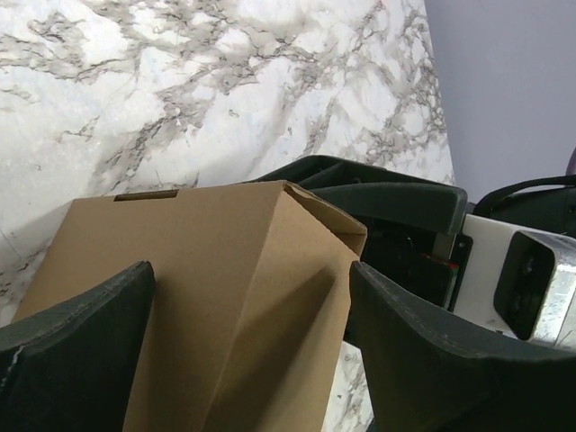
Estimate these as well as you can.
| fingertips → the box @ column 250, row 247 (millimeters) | 23 |
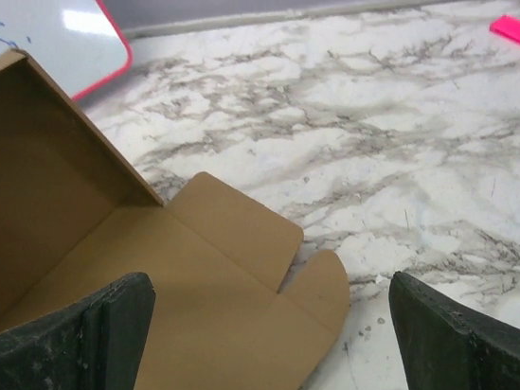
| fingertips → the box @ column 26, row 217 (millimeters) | 344 |
